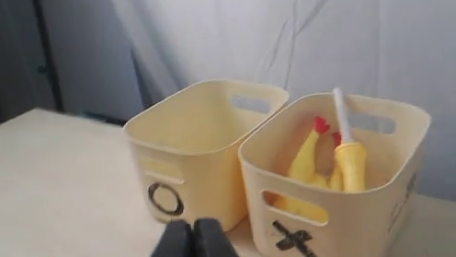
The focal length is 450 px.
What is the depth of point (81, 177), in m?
0.836
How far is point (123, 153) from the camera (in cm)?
90.2
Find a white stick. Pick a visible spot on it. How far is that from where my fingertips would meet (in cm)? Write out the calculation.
Where the fingertips would meet: at (190, 251), depth ≈ 12.0 cm
White stick: at (339, 103), depth ≈ 65.4 cm
Forward = object depth - fingertip depth = 65.4 - 12.0 = 53.4 cm
Right of the fingertips ≈ 21.2 cm
Down from the fingertips ≈ -7.1 cm
Total distance = sqrt(forward^2 + right^2 + down^2) = sqrt(53.4^2 + 21.2^2 + (-7.1)^2) = 57.9 cm
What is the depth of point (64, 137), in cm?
100.5
